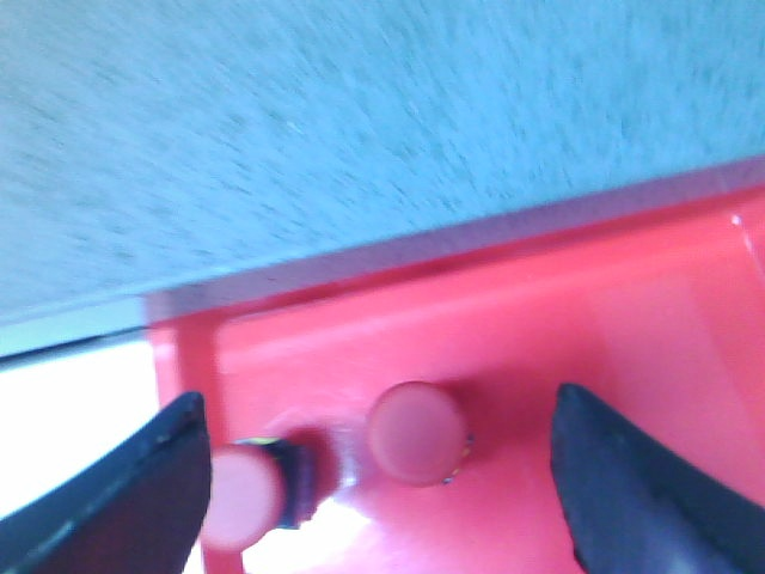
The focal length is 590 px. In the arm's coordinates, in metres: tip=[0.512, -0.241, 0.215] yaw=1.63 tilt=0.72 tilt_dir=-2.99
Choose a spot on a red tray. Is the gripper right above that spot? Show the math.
Red tray: pixel (622, 324)
Going straight down, the gripper lands at: (417, 461)
Error right in the image ≈ 0.103 m
Error up in the image ≈ 0.067 m
Image right, in the arm's axes = (cos(yaw), sin(yaw)) = (cos(1.63), sin(1.63)) = (-0.059, 0.998)
Image up, in the arm's axes = (-sin(yaw), cos(yaw)) = (-0.998, -0.059)
Move = error right × image right + error up × image up = 0.103 × (-0.059, 0.998) + 0.067 × (-0.998, -0.059) = (-0.073, 0.099) m
New position = tip + move = (0.512, -0.241) + (-0.073, 0.099) = (0.439, -0.142) m
Length of the move = √((-0.073)² + 0.099²) = 0.123 m
Lined up (within 0.02 m)? 0.123 ≥ 0.02, so no
